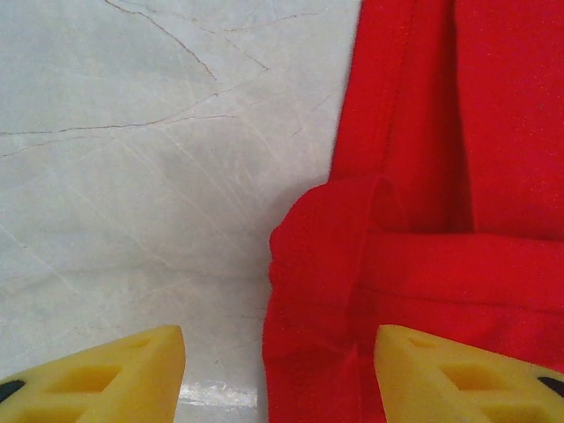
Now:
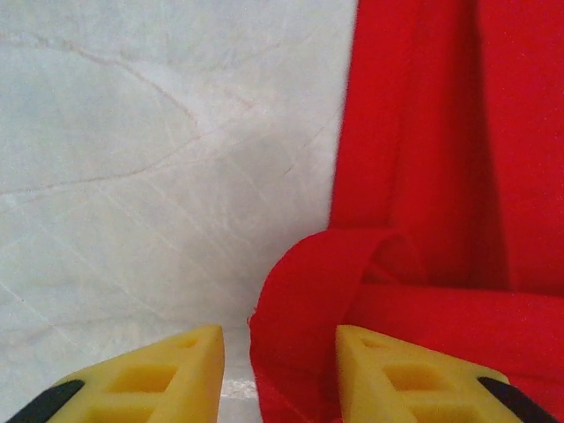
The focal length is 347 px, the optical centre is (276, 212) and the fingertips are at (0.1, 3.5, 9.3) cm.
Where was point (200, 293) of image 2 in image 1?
[210, 245]
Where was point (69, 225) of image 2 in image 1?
[81, 171]
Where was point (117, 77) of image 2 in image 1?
[141, 29]
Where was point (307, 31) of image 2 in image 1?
[321, 6]
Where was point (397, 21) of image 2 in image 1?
[398, 6]
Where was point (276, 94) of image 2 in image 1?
[290, 61]
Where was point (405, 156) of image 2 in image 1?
[398, 125]
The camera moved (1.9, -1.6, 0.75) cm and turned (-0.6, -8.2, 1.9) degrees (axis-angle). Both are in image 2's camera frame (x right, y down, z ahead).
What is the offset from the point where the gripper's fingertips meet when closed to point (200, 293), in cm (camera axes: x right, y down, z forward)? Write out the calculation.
Same point in image 1: (210, 245)
Lens distortion: small
Without the rotation = (210, 245) rotated by (0.6, 8.2, -1.9) degrees = (262, 242)
Disparity in x = 262 - 200 = 62 px
Pixels from centre = 262 - 276 = -14 px
Depth = (focal length * move right - pixels from centre * move ahead) / disparity = (347 * 1.9 - (-14) * 0.75) / 62 = (659.3 - (-10.5)) / 62 = 669.8 / 62 = 10.8 cm
Right of the camera = (x - centre x) * depth / focal length = (200 - 276) * 10.8 / 347 = -2.4 cm
Down from the camera = (y - centre y) * depth / focal length = (293 - 212) * 10.8 / 347 = 2.5 cm
From the fingertips = (right, down, depth) - fingertips = (-2.4, 2.5, 10.8) - (0.1, 3.5, 9.3) = (-2.5, -1.0, 1.5) cm
Between the fingers? no
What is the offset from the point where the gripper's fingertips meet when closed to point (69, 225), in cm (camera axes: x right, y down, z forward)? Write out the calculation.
Same point in image 1: (81, 171)
Lens distortion: small
Without the rotation = (81, 171) rotated by (0.6, 8.2, -1.9) degrees = (140, 175)
Disparity in x = 140 - 69 = 71 px
Pixels from centre = 140 - 276 = -136 px
Depth = (focal length * move right - pixels from centre * move ahead) / disparity = (347 * 1.9 - (-136) * 0.75) / 71 = (659.3 - (-102)) / 71 = 761.3 / 71 = 10.7 cm
Right of the camera = (x - centre x) * depth / focal length = (69 - 276) * 10.7 / 347 = -6.4 cm
Down from the camera = (y - centre y) * depth / focal length = (225 - 212) * 10.7 / 347 = 0.4 cm
From the fingertips = (right, down, depth) - fingertips = (-6.4, 0.4, 10.7) - (0.1, 3.5, 9.3) = (-6.5, -3.1, 1.4) cm
Between the fingers? no
